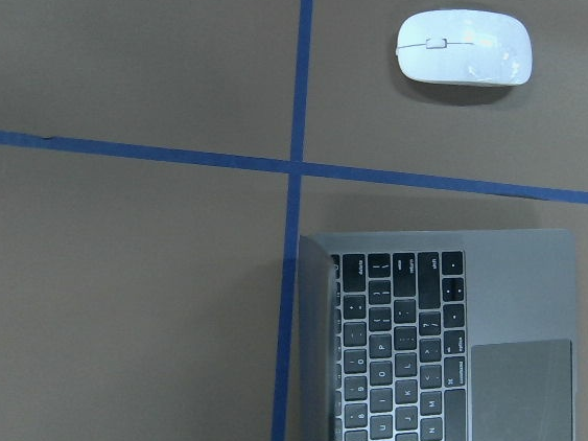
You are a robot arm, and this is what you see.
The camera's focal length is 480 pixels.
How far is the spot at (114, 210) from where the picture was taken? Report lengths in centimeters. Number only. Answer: 35.0
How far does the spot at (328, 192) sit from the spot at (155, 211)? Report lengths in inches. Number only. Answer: 5.1
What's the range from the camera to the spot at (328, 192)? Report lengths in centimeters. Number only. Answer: 37.3
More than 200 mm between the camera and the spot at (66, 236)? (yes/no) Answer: Yes.
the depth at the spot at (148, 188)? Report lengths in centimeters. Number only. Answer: 35.4
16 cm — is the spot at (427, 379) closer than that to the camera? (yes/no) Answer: No.
